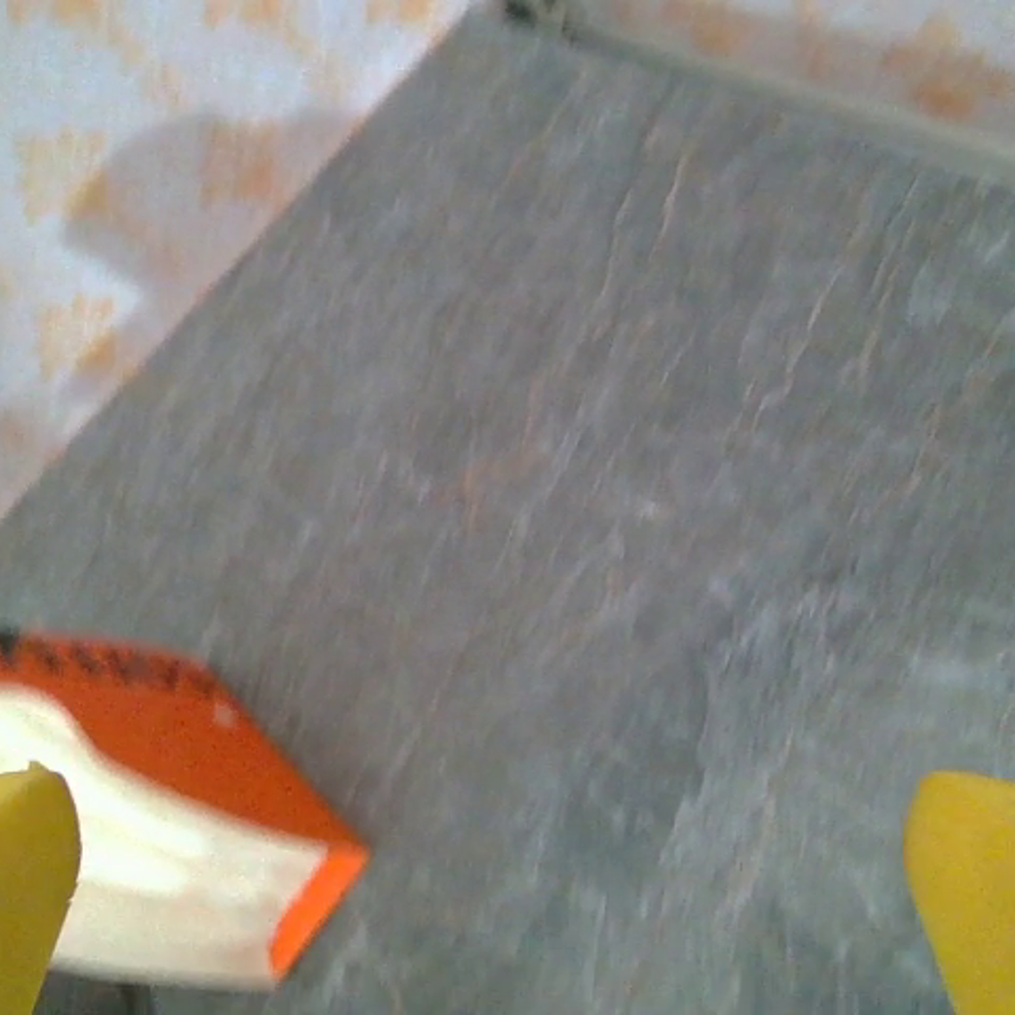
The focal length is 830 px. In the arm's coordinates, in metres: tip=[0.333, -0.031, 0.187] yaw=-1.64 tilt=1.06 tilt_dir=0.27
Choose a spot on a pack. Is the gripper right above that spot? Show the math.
Pack: pixel (121, 815)
Where the gripper would land: (810, 899)
Error right in the picture ~ -0.174 m
Error up in the picture ~ 0.022 m
Picture right, in the arm's axes = (cos(yaw), sin(yaw)) = (cos(-1.64), sin(-1.64)) = (-0.069, -0.998)
Picture up, in the arm's axes = (-sin(yaw), cos(yaw)) = (0.998, -0.069)
Move = error right * picture right + error up * picture up = -0.174 * (-0.069, -0.998) + 0.022 * (0.998, -0.069) = (0.034, 0.172) m
Goal = tip + move = (0.333, -0.031) + (0.034, 0.172) = (0.367, 0.141) m
Length of the move = sqrt(0.034**2 + 0.172**2) = 0.175 m
Lined up (within 0.02 m)? 0.175 >= 0.02, so no
